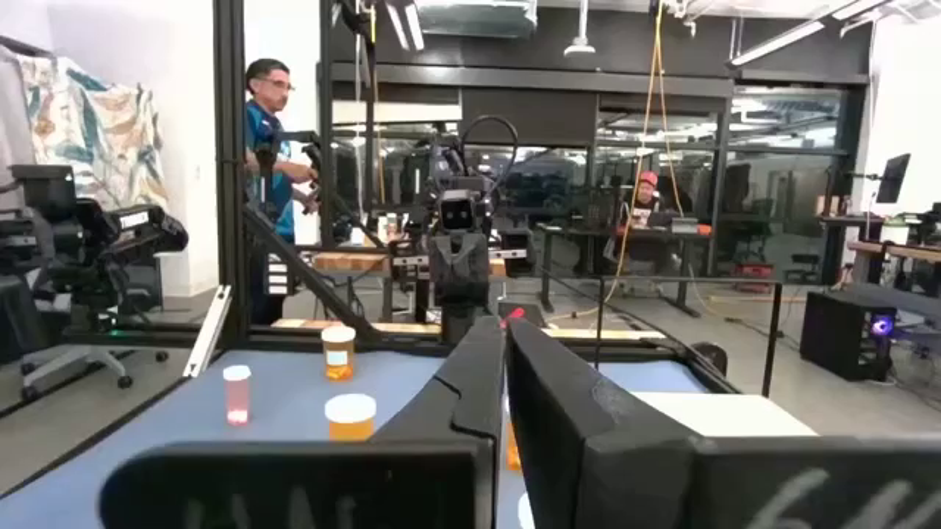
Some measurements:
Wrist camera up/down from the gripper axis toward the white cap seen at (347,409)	down
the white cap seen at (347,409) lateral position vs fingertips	12 centimeters to the left
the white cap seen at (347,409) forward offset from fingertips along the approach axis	27 centimeters
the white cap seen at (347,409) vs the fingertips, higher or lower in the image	lower
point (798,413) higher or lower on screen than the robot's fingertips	lower
